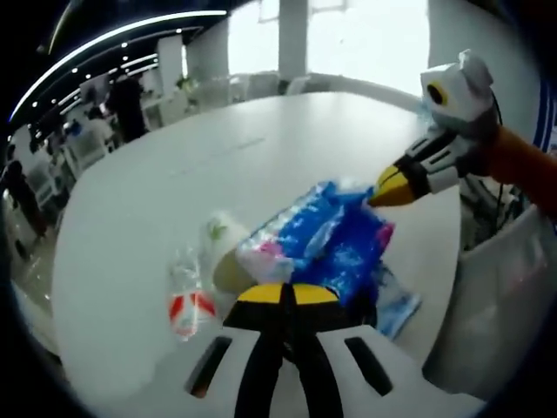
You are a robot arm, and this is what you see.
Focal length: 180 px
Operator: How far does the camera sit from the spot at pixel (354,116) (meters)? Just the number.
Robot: 0.810
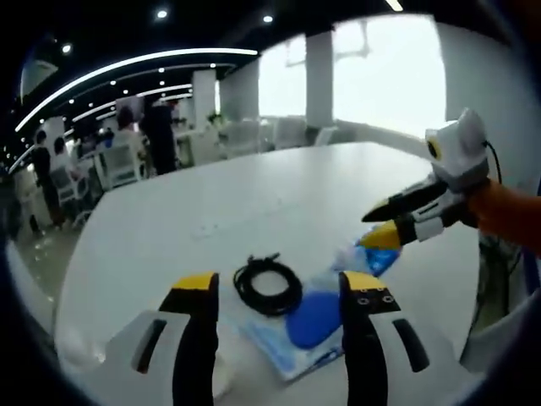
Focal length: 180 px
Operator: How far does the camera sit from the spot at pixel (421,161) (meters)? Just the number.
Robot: 1.198
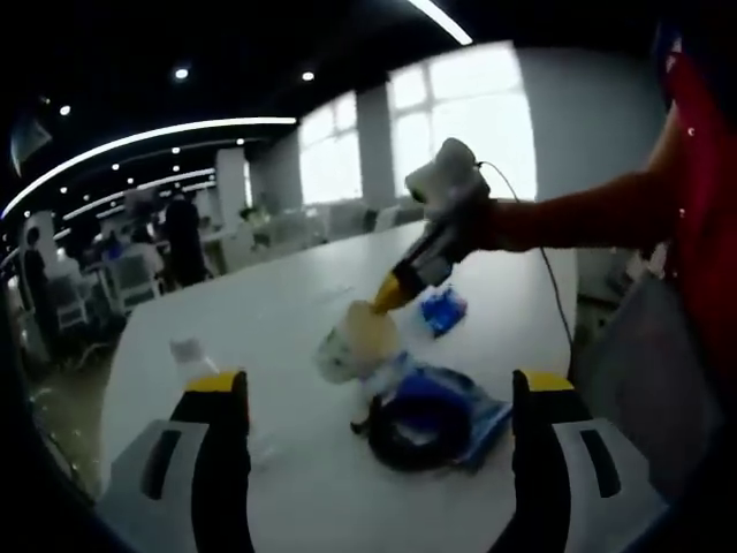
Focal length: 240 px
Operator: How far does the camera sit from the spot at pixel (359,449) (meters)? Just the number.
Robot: 0.225
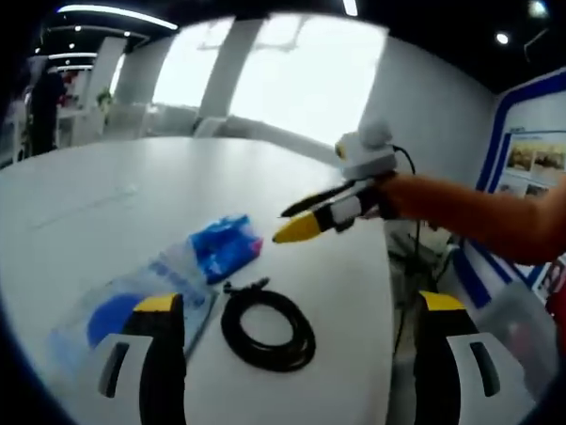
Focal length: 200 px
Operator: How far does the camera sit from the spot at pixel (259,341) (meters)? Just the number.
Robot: 0.186
